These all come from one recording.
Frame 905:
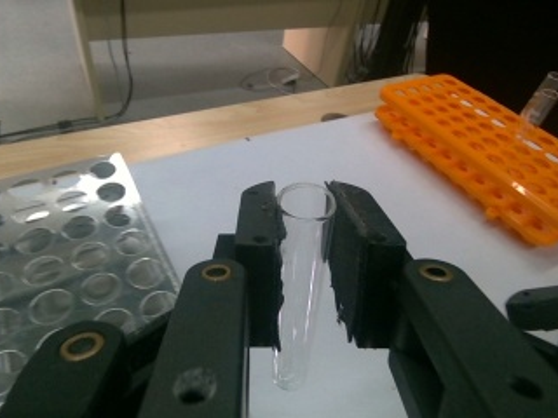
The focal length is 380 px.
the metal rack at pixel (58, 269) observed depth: 19 cm
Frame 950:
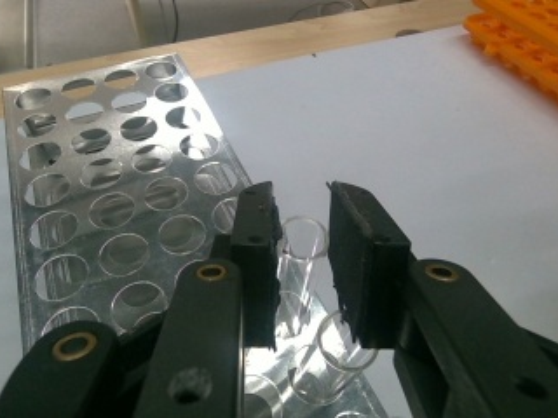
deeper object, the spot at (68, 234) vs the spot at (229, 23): the spot at (229, 23)
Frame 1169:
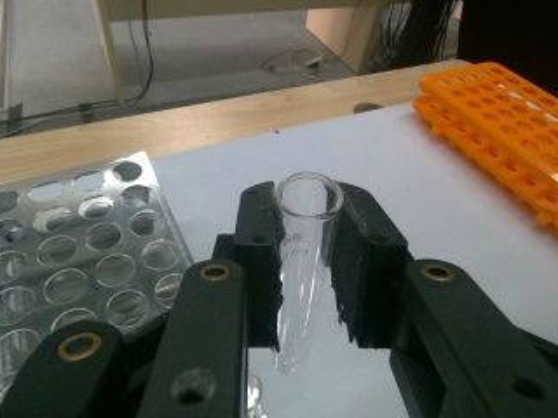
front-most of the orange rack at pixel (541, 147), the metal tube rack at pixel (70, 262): the metal tube rack
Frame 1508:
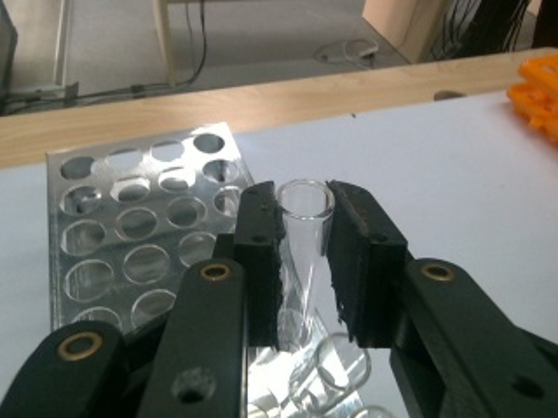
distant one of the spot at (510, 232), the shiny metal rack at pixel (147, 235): the spot at (510, 232)
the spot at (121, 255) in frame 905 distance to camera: 21 cm
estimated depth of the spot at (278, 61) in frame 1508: 173 cm
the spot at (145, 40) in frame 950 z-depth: 146 cm
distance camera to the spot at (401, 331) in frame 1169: 8 cm
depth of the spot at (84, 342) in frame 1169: 6 cm
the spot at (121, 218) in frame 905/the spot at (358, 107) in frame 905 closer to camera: the spot at (121, 218) in frame 905
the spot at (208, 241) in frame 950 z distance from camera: 15 cm
